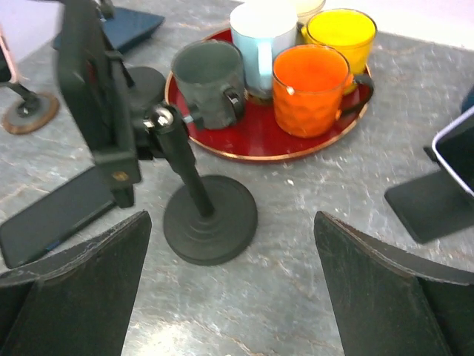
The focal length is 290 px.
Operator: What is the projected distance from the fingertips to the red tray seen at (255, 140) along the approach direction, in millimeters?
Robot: Along the tool axis, the red tray seen at (255, 140) sits beyond the tool tip by 217 mm.
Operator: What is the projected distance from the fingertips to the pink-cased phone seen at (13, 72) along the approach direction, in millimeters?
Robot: Along the tool axis, the pink-cased phone seen at (13, 72) sits beyond the tool tip by 304 mm.
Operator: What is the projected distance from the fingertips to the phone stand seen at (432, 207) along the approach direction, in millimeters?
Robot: Along the tool axis, the phone stand seen at (432, 207) sits beyond the tool tip by 100 mm.
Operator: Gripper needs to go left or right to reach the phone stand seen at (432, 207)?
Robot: Horizontally, the phone stand seen at (432, 207) is offset from the gripper to the right.
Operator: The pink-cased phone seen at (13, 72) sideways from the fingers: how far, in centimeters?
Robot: The horizontal offset in the image from the tool tip to the pink-cased phone seen at (13, 72) is 31.5 cm to the left.
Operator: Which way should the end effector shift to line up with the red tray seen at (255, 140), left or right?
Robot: In the photo, the red tray seen at (255, 140) is found to the right of the gripper.
